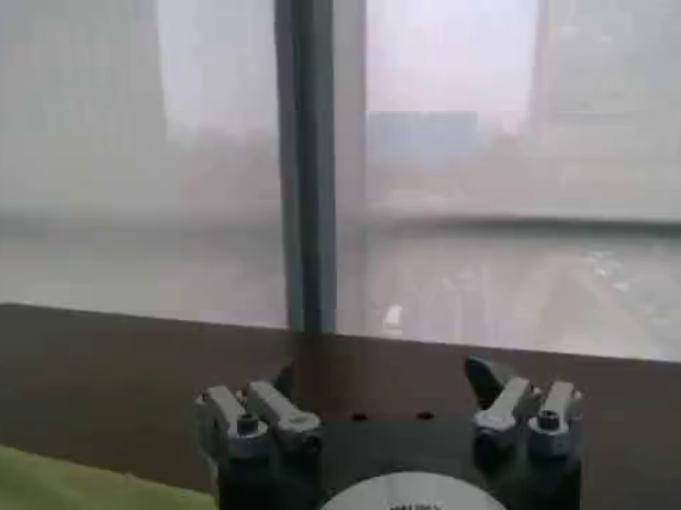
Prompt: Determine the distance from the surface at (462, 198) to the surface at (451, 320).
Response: The distance is about 220 mm.

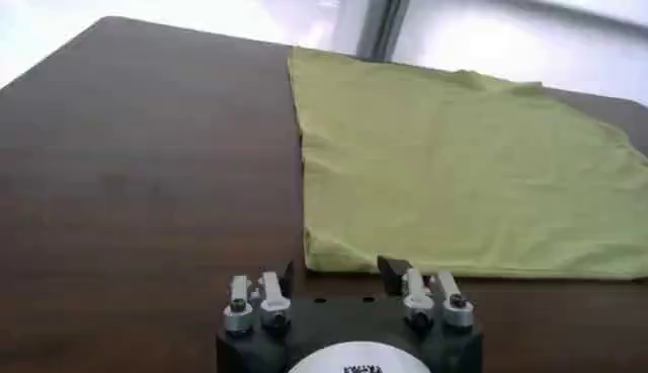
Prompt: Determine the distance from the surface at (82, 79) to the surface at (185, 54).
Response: The distance is about 153 mm.

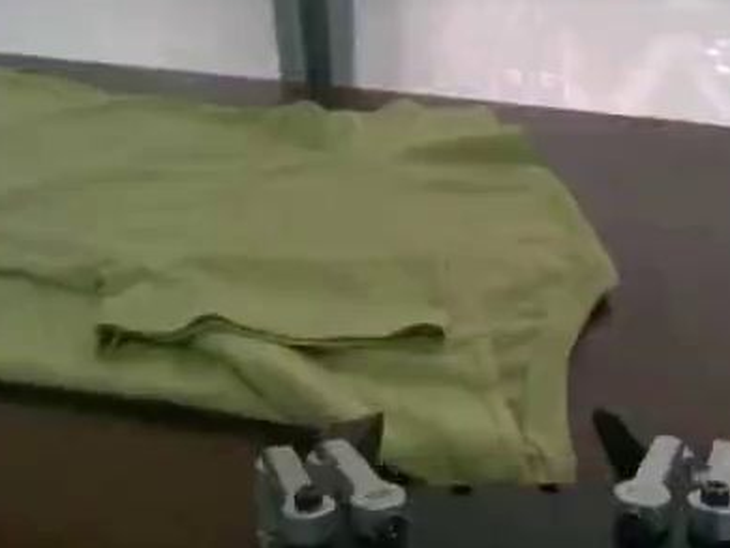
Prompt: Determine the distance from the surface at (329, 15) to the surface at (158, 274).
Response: The distance is about 522 mm.

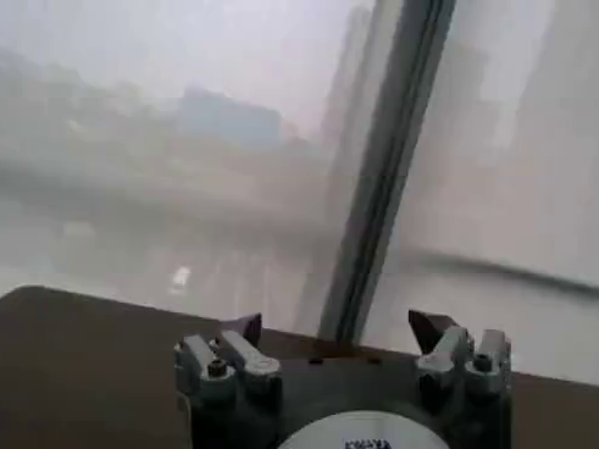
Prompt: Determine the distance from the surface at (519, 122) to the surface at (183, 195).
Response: The distance is about 673 mm.

